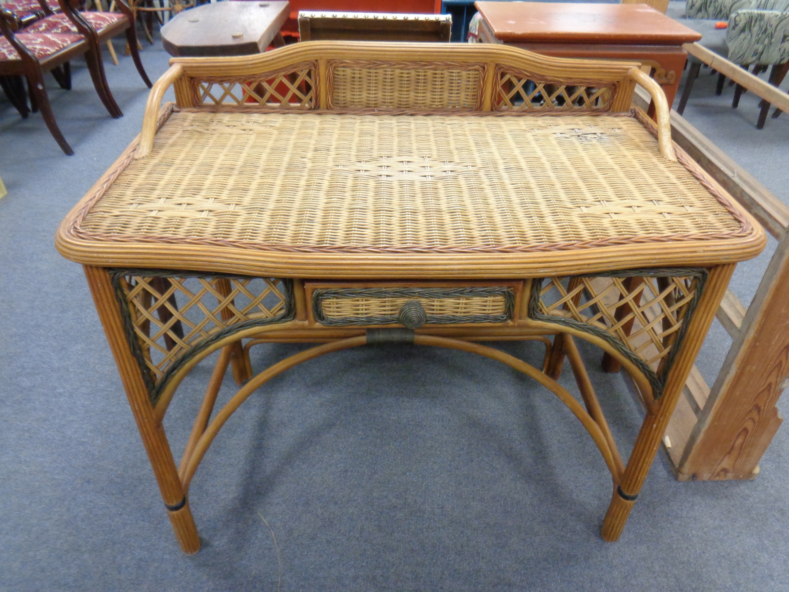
How long would the woven rattan tabletop at x=408, y=199 be if I held it up to a ruler? Answer: 3.5ft.
